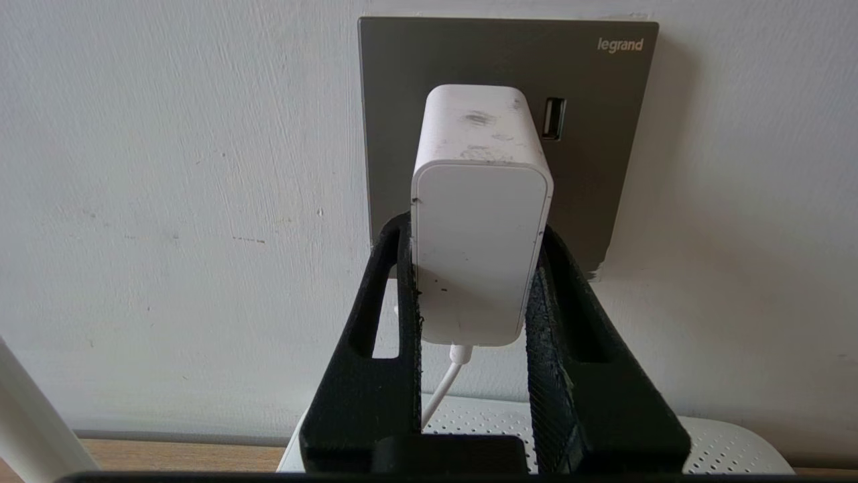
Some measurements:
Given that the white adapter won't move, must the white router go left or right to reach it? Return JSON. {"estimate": "left"}
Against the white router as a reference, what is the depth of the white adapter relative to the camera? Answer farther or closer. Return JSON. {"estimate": "closer"}
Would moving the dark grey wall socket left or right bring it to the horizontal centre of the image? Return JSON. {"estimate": "left"}
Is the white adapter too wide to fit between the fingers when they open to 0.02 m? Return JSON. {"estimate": true}
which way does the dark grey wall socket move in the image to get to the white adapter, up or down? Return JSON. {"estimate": "down"}
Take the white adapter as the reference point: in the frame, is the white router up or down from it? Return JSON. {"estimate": "down"}
